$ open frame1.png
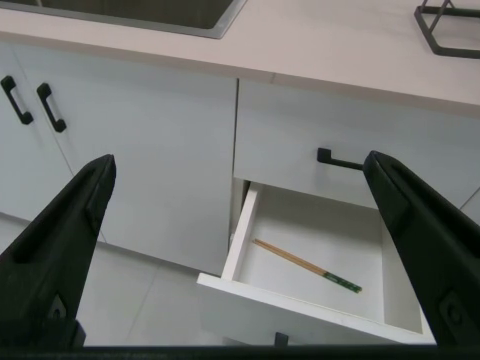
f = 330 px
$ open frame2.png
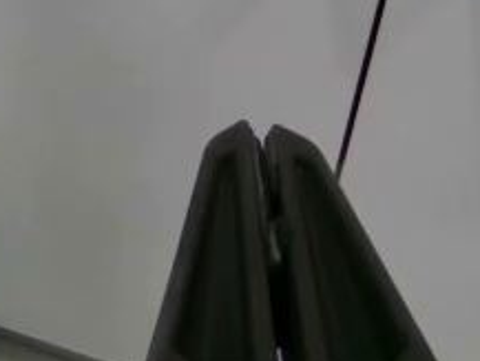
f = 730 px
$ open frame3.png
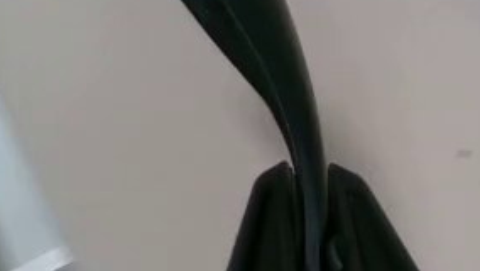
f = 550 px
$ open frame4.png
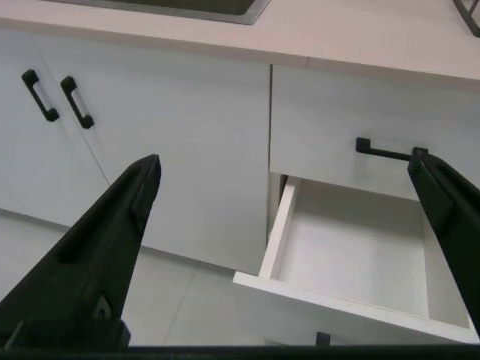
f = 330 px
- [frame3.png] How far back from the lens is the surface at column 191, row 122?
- 21.1 centimeters
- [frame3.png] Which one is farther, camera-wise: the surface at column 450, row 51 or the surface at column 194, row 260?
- the surface at column 450, row 51
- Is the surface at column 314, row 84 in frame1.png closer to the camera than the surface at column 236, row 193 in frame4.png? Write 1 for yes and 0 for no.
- 1
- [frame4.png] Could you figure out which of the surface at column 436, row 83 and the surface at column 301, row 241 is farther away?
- the surface at column 301, row 241
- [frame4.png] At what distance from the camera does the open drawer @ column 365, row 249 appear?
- 66.9 centimeters
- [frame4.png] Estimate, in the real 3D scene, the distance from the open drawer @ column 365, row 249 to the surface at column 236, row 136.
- 36.4 centimeters
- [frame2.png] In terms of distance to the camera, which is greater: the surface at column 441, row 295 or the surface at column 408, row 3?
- the surface at column 441, row 295
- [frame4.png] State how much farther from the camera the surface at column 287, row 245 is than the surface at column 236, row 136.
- 12.4 centimeters
